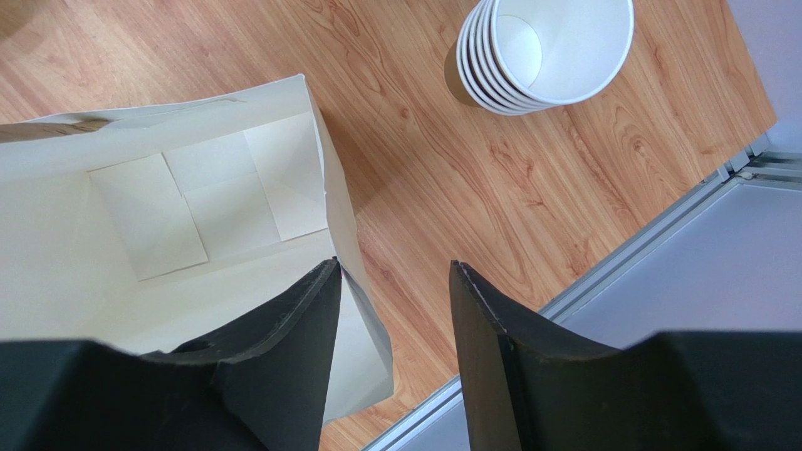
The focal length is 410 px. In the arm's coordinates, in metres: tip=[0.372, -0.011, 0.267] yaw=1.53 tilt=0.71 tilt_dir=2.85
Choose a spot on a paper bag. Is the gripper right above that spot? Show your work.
Paper bag: at (177, 210)
Where the gripper would land: (342, 193)
Offset right in the picture ~ -0.153 m
Offset up in the picture ~ -0.012 m
Picture right, in the arm's axes = (cos(yaw), sin(yaw)) = (cos(1.53), sin(1.53)) = (0.041, 0.999)
Picture up, in the arm's axes = (-sin(yaw), cos(yaw)) = (-0.999, 0.041)
Move = offset right * picture right + offset up * picture up = -0.153 * (0.041, 0.999) + (-0.012) * (-0.999, 0.041) = (0.006, -0.153) m
New position = tip + move = (0.372, -0.011) + (0.006, -0.153) = (0.378, -0.164) m
Length of the move = sqrt(0.006**2 + (-0.153)**2) = 0.153 m
Lined up (within 0.02 m)? 0.153 >= 0.02, so no
